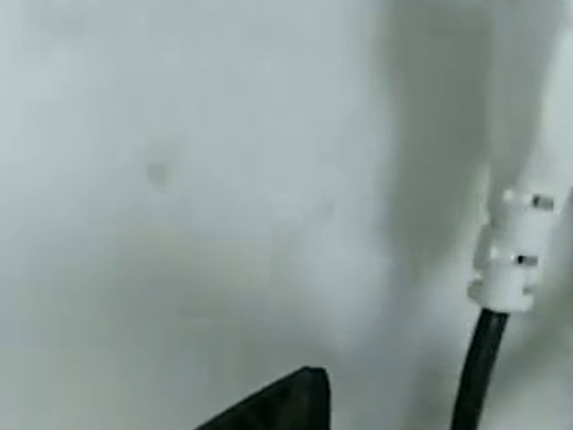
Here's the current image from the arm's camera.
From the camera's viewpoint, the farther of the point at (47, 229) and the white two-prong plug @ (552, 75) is the point at (47, 229).
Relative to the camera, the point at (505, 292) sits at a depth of 11.8 centimeters.
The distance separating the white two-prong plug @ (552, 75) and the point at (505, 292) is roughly 2.9 centimeters.
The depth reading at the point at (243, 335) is 13.3 centimeters.
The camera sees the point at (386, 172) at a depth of 12.6 centimeters.
